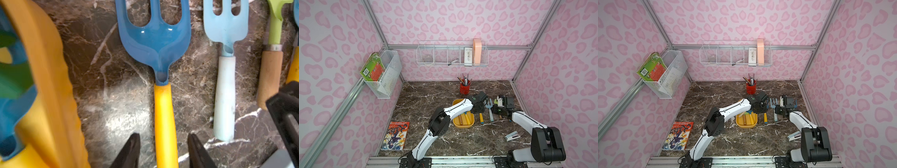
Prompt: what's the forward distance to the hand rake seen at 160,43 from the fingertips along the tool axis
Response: Around 62 mm forward.

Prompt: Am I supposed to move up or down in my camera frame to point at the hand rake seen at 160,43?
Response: Shift up, then it points at the hand rake seen at 160,43.

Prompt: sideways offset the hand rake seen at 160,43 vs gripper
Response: It comes to 3 mm to the left.

